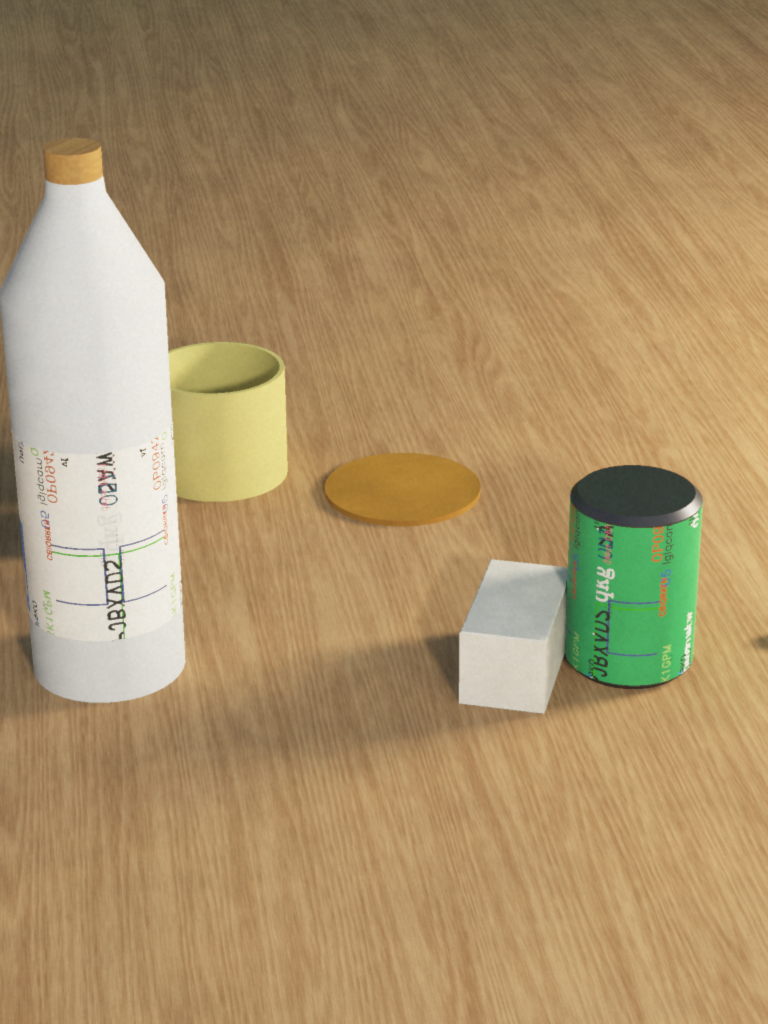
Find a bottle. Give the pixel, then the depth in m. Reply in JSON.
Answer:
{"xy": [93, 442], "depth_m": 1.176}

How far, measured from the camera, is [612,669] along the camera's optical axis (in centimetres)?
124.9

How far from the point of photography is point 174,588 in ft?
4.098

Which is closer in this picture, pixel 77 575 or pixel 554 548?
pixel 77 575

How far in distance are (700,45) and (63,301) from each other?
1.525 m

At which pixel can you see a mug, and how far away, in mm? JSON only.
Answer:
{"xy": [229, 425], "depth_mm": 1452}

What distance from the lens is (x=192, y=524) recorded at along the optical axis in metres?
1.446

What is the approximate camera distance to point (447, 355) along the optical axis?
1699 millimetres

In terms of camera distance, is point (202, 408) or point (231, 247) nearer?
point (202, 408)

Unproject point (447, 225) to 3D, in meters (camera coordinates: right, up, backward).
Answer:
(0.057, 0.255, -1.968)

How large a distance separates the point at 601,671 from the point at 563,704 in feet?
0.100

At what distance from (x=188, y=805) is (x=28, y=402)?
23.0 centimetres

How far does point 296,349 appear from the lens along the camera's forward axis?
67.42 inches

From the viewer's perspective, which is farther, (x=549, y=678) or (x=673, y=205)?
(x=673, y=205)

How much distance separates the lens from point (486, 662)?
4.025 feet

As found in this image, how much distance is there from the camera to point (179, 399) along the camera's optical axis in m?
1.448

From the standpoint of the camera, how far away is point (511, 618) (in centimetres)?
123.5

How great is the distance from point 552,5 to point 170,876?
5.908 feet

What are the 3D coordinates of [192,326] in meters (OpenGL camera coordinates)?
(-0.152, 0.148, -1.757)
